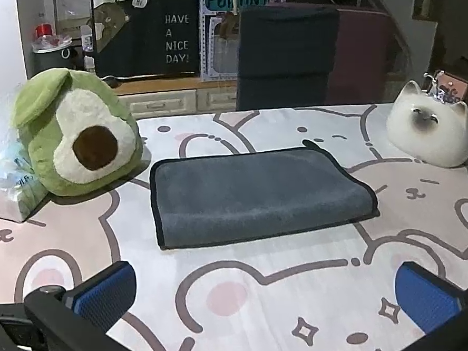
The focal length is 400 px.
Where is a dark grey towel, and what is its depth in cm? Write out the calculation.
Location: (215, 198)
Opposite edges: (152, 207), (359, 181)
Size in the image = sqrt((359 - 152)^2 + (207 - 181)^2) = 209 px
Real size ≈ 29.5 cm
Distance from the camera = focal length * real size / size in the image = 400 * 29.5 / 209 = 56.5 cm
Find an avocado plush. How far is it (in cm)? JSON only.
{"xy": [80, 137], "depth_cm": 50.6}
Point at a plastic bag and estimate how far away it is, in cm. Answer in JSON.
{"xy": [7, 187], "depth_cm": 45.1}
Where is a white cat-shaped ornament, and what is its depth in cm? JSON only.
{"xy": [431, 129], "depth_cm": 64.5}
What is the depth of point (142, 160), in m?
0.627
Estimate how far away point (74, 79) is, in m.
0.519
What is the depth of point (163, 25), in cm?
205.5
